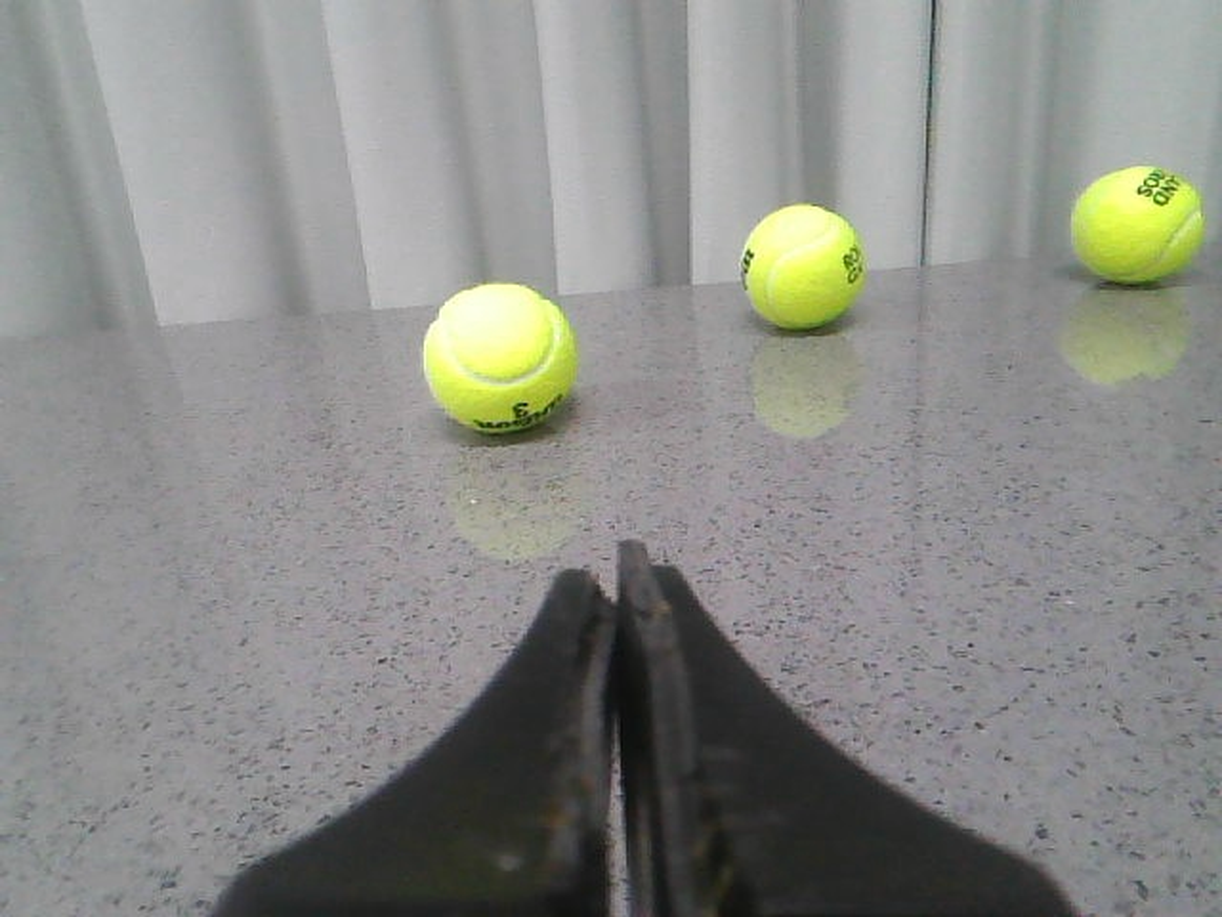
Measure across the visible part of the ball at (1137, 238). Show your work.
Real span ≈ 6.5 cm
Edge pixels: (1137, 167), (1137, 283)
Span in pixels = 283 − 167 = 116 px
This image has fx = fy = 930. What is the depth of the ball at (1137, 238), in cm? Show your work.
Depth = focal length × real span ÷ span in pixels = 930 × 6.5 ÷ 116 = 52.1 cm
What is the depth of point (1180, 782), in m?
0.202
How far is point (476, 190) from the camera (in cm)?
65.2
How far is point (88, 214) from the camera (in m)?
0.674
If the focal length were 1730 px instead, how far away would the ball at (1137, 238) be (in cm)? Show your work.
Depth = focal length × real span ÷ span in pixels = 1730 × 6.5 ÷ 116 = 96.9 cm
